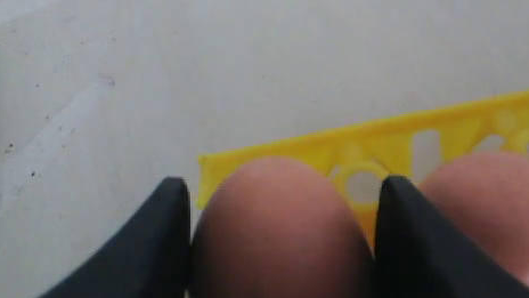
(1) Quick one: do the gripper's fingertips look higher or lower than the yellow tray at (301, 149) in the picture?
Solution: Lower.
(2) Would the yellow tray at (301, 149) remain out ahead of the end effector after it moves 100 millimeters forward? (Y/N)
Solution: N.
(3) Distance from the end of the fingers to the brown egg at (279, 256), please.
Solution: Roughly 24 millimeters.
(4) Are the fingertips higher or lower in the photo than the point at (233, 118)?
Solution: Lower.
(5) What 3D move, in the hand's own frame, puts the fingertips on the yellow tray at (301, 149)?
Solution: 6 millimeters right, then 29 millimeters down, then 82 millimeters forward.
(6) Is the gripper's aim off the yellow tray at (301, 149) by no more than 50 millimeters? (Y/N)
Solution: Y.
